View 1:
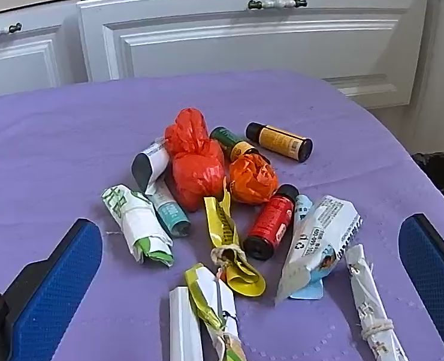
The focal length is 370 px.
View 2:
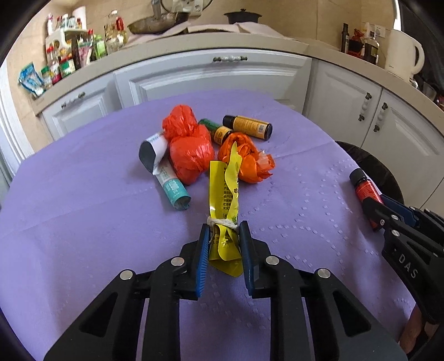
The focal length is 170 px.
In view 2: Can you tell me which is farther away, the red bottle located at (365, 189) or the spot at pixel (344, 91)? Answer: spot at pixel (344, 91)
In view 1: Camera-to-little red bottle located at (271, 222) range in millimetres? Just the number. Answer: 265
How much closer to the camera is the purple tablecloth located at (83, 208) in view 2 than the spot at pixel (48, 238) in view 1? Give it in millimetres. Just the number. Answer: 137
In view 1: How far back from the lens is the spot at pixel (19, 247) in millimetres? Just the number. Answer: 274
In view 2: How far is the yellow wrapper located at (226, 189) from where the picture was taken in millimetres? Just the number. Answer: 120
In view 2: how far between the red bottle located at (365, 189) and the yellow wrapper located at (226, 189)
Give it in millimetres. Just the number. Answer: 145
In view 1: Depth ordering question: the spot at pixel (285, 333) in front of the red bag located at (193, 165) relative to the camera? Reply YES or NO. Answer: YES
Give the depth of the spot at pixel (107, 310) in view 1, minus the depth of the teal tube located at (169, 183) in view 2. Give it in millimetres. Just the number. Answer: 81
